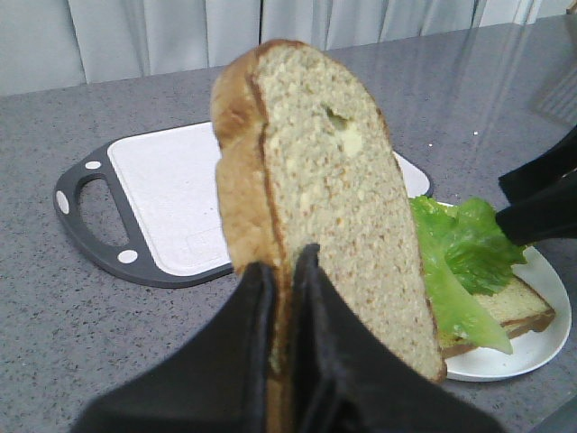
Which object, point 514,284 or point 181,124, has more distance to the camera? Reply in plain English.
Between point 514,284 and point 181,124, the greater distance from the camera belongs to point 181,124.
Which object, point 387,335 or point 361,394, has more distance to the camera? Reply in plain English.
Between point 387,335 and point 361,394, the greater distance from the camera belongs to point 387,335.
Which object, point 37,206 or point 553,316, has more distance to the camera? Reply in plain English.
Between point 37,206 and point 553,316, the greater distance from the camera belongs to point 37,206.
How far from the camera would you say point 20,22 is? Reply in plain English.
The camera's distance to point 20,22 comes out to 21.9 inches.
